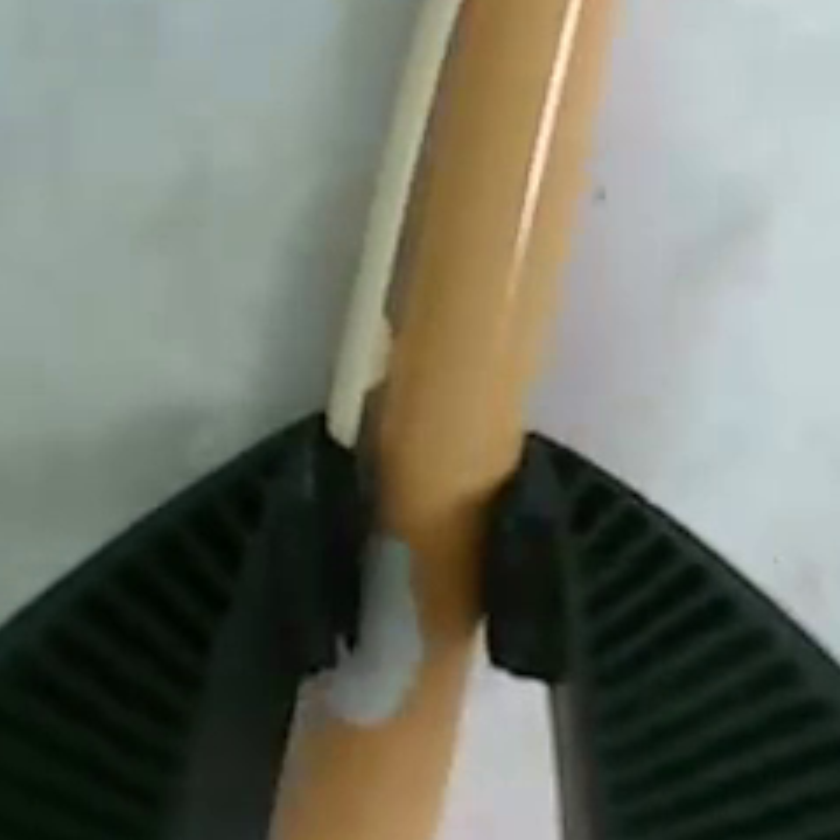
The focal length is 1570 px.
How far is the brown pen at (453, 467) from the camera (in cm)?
12.9
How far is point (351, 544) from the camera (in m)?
0.124
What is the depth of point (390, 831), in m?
0.126
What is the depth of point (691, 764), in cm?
9.3
